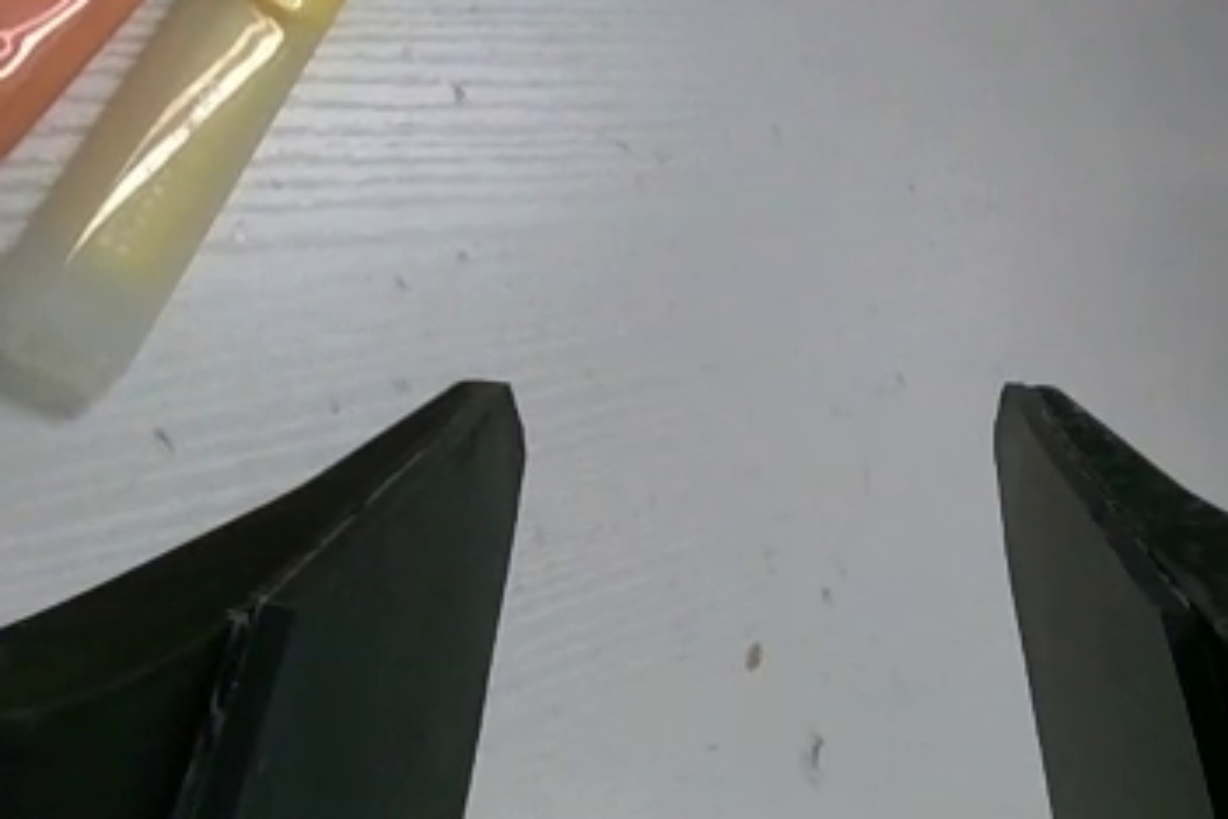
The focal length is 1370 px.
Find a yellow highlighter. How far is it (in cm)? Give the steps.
Location: (92, 267)
Edge pixels: (135, 73), (252, 150)
Apparent size = √((252 - 135)² + (150 - 73)²) = 140 px
Real size ≈ 2.3 cm
Depth = focal length · real size / apparent size = 1370 · 2.3 / 140 = 22.5 cm
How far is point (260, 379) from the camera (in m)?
0.244
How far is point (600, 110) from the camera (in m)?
0.301
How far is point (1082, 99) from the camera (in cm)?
41.1
